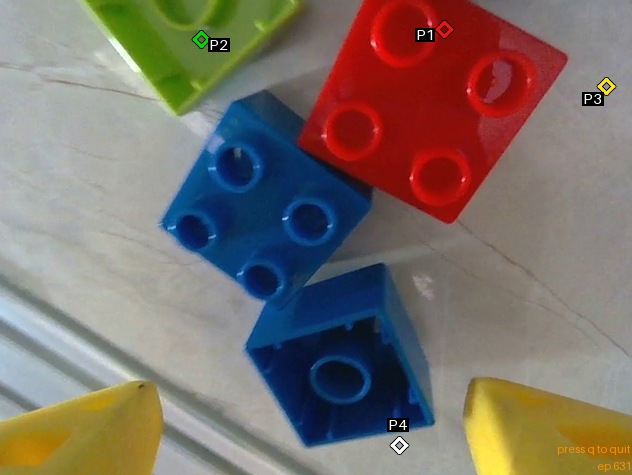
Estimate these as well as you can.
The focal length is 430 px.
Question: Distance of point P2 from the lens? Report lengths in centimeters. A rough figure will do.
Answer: It's roughly 8 centimetres from the lens.

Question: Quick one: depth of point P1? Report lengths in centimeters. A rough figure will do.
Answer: The camera is 6 centimetres from point P1.

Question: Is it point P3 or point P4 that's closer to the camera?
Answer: Closer: point P3

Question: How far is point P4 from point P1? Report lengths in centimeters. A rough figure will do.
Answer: Looks like 11 centimetres.

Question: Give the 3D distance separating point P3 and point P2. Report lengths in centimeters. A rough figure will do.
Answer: Looks like 8 centimetres.

